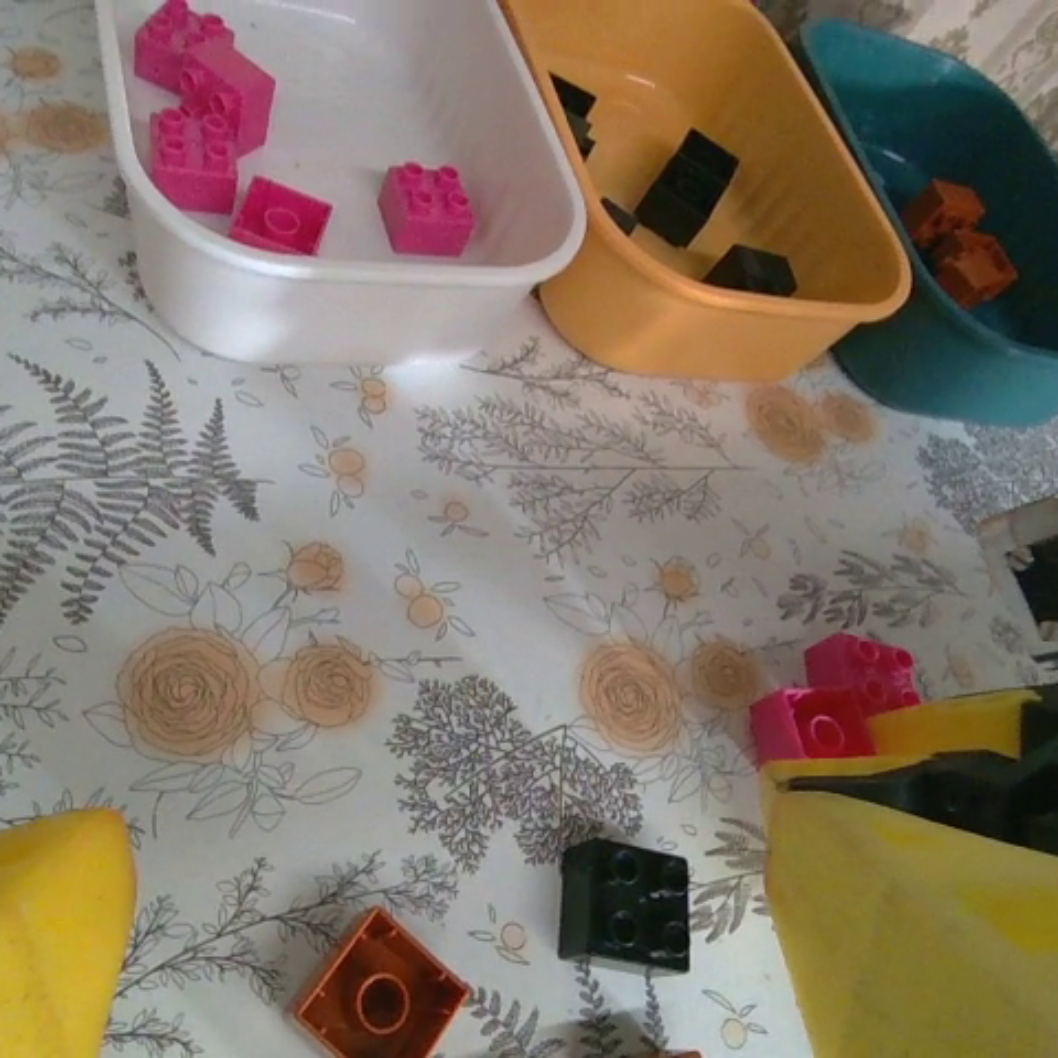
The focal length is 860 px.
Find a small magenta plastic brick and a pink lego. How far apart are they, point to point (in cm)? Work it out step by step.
Small magenta plastic brick: pixel (192, 148), depth ≈ 32.7 cm
Pink lego: pixel (422, 203), depth ≈ 34.6 cm
Gap across the image ≈ 8.9 cm
Depth gap = 34.6 - 32.7 = 1.9 cm
Distance = sqrt(gap across the image^2 + depth gap^2) = sqrt(8.9^2 + 1.9^2) = 9.1 cm
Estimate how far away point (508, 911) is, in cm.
24.8
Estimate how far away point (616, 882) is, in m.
0.239
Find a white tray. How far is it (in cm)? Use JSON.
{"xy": [389, 82], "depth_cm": 41.4}
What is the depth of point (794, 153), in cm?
42.5
